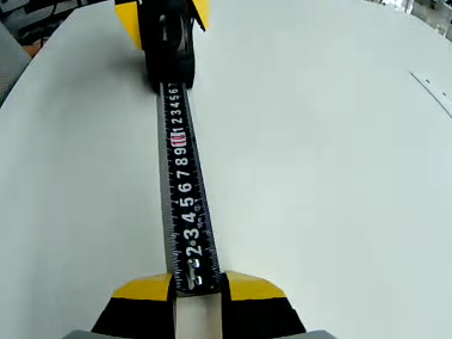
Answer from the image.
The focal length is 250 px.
required jaw opening for the numbered blade	2.5cm.
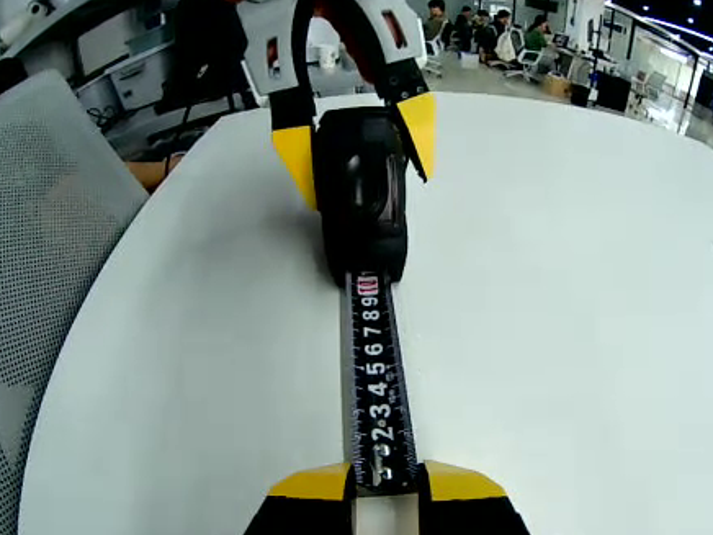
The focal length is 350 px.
required jaw opening for the tape measure	2.2cm.
